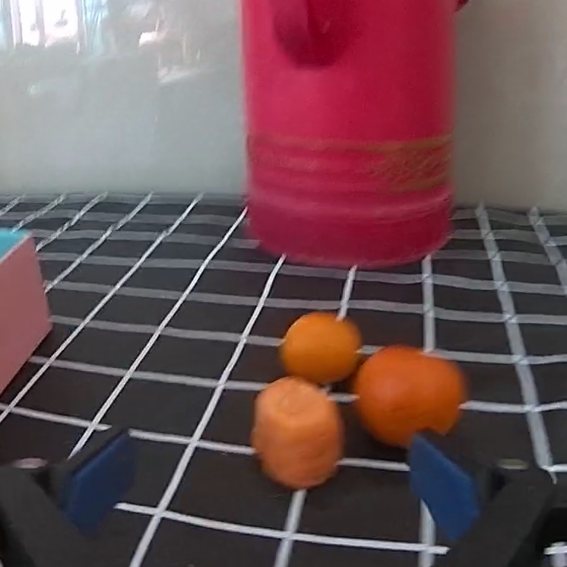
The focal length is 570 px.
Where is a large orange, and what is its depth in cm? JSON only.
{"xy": [405, 405], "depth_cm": 18.9}
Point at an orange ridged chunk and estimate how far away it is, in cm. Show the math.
Location: (298, 432)
Edges: (291, 489), (304, 381)
Span in the image = √((304 - 291)² + (489 - 381)²) = 109 px
Actual span ≈ 3.9 cm
Depth = focal length × actual span / span in the image = 570 × 3.9 / 109 = 20.4 cm
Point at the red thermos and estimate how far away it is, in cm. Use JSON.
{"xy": [350, 39], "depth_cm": 28.2}
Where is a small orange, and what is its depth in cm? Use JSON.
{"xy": [321, 348], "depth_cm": 23.0}
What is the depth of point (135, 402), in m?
0.237
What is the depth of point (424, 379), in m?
0.192
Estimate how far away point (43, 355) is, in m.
0.271
